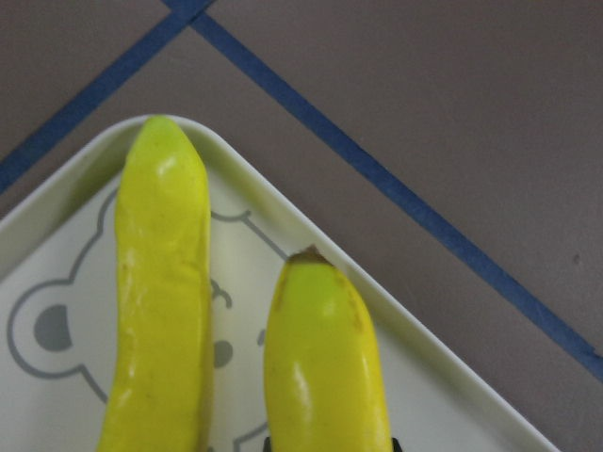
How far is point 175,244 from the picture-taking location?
14.2 centimetres

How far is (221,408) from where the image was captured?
6.47 inches

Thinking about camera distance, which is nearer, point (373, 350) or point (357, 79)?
point (373, 350)

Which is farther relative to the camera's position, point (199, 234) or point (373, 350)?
point (199, 234)

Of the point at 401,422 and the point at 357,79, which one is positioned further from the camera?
the point at 357,79

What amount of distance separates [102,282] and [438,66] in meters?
0.18

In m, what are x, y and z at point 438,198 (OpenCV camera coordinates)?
(0.061, -0.014, 0.196)

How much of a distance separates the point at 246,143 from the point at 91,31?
0.09 meters

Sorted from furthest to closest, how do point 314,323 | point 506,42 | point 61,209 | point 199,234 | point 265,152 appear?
point 506,42
point 265,152
point 61,209
point 199,234
point 314,323

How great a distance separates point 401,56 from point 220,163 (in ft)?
0.34

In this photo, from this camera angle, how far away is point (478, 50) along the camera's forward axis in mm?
217

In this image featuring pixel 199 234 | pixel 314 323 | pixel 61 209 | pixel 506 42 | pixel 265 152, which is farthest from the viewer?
pixel 506 42

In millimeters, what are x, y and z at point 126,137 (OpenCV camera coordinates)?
(-71, -37, 177)

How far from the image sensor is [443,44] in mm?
215

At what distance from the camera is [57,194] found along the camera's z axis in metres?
0.17

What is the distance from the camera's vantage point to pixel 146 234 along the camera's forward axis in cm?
14.1

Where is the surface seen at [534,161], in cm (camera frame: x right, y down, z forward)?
(11.0, -3.2, 20.6)

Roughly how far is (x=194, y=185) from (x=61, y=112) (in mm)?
79

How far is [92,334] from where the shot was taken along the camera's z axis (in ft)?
0.54

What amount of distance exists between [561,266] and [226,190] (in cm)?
15.1

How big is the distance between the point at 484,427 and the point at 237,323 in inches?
4.17

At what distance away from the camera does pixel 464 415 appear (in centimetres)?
17.3

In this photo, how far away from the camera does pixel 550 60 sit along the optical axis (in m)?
0.22
